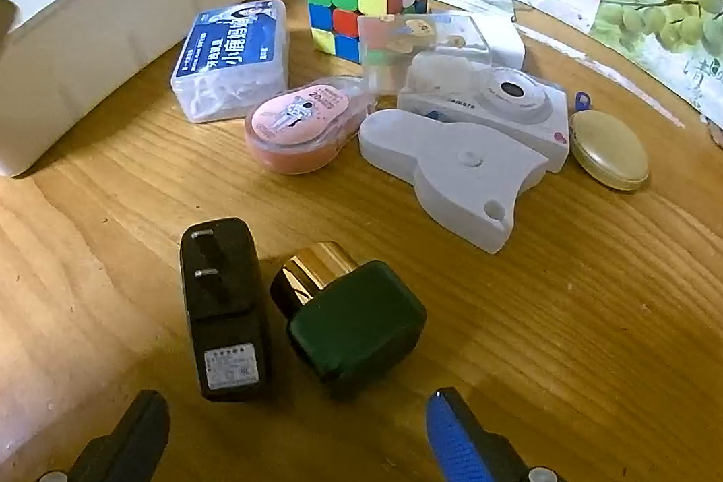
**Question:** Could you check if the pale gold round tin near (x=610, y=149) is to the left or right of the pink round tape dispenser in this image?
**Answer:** right

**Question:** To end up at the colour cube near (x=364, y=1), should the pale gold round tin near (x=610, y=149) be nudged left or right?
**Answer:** left

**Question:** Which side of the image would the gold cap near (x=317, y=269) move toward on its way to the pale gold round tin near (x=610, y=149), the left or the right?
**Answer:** right

